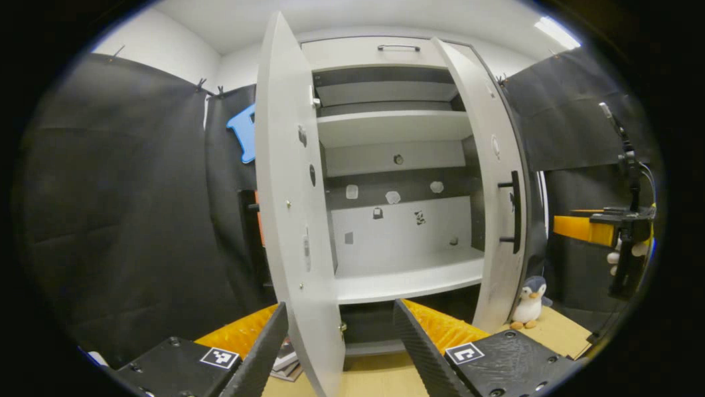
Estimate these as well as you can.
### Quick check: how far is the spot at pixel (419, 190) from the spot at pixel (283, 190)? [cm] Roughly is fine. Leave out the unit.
56

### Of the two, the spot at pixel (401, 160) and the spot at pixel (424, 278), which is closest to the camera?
spot at pixel (424, 278)

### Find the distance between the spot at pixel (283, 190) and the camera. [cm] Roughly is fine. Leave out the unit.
19

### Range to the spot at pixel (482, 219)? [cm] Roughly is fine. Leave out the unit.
60

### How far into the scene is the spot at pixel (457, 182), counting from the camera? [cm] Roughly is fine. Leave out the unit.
68

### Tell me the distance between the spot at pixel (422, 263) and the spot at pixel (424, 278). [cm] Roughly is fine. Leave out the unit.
12

